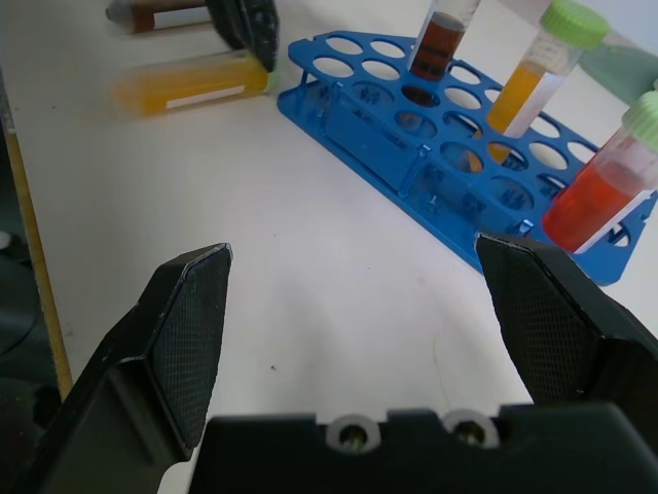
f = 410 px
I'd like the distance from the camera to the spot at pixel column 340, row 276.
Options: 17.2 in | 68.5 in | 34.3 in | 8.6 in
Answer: 8.6 in
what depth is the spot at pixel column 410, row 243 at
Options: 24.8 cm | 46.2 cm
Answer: 24.8 cm
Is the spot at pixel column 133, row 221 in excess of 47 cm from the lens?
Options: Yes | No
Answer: No
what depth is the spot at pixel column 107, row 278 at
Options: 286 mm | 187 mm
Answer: 187 mm
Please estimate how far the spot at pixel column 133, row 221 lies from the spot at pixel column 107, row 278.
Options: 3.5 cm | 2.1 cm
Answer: 3.5 cm
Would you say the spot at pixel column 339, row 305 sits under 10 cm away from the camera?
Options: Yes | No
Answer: No
